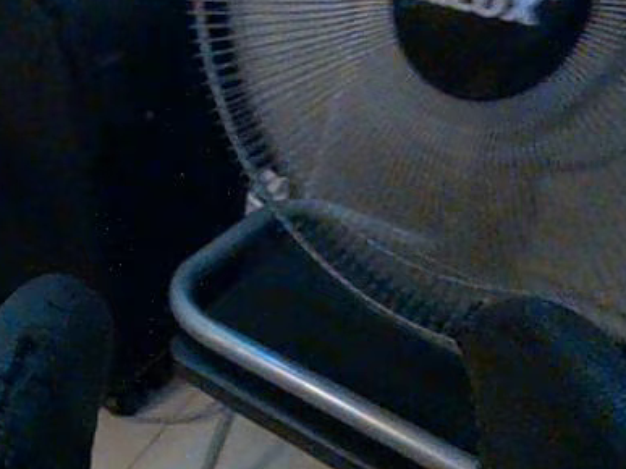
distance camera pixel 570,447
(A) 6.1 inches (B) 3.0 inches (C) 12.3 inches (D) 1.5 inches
B
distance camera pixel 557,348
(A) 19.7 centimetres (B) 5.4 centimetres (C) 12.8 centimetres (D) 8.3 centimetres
D
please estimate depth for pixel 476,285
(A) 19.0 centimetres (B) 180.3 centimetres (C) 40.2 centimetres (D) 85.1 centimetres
C
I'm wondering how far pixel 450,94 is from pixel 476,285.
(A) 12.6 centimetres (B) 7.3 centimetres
A
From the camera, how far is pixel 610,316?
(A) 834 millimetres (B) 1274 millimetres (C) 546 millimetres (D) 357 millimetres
D
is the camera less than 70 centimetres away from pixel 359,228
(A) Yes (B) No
A
